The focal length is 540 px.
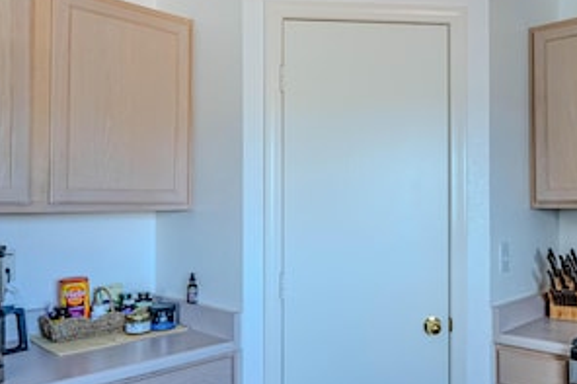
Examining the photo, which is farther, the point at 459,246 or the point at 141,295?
the point at 141,295

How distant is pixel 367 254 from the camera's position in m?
1.98

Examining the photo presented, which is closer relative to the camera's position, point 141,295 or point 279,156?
point 279,156

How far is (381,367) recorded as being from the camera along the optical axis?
6.45ft

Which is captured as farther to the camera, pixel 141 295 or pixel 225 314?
pixel 141 295

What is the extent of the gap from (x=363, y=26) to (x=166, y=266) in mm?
1319

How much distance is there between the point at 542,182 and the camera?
83.7 inches

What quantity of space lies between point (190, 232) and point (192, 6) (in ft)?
3.05

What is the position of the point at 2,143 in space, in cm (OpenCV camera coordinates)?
(-86, -15, 193)

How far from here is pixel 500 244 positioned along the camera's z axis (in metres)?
2.00

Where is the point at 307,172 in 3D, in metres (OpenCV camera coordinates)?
(0.08, -0.07, 2.01)

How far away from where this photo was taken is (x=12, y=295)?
88.0 inches

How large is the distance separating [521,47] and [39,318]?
2189mm

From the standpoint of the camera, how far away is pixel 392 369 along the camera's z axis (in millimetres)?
1961

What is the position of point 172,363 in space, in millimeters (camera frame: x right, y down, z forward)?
(-363, 574, 1909)

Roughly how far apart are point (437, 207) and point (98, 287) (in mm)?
1437

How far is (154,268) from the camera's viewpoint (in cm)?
256

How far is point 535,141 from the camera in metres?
2.16

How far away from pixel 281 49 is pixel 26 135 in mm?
879

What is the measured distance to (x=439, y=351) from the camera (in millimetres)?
1942

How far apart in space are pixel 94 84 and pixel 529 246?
182 cm
